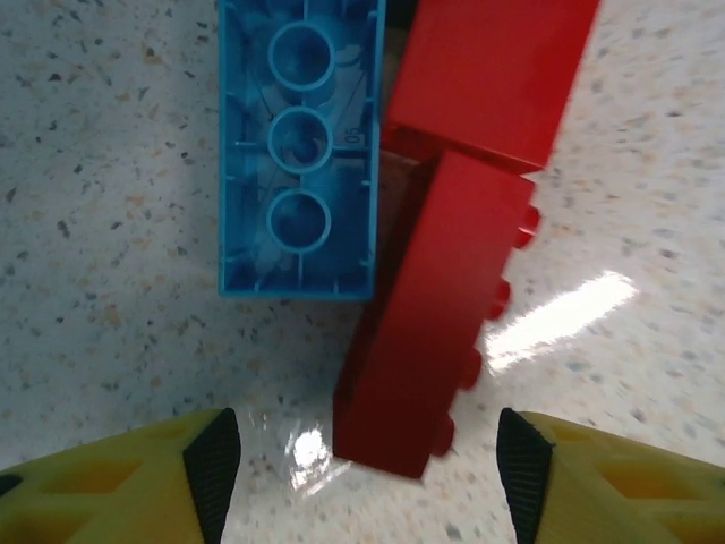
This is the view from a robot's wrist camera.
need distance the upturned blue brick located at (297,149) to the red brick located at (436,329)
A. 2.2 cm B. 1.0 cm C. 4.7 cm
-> C
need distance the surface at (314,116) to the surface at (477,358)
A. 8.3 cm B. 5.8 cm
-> B
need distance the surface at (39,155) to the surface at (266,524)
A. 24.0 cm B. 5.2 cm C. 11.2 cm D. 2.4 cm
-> C
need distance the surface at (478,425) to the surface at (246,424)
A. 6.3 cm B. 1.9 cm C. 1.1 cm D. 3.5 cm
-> A
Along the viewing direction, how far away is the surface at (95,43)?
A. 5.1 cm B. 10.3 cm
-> B
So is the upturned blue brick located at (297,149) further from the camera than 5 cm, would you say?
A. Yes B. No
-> A
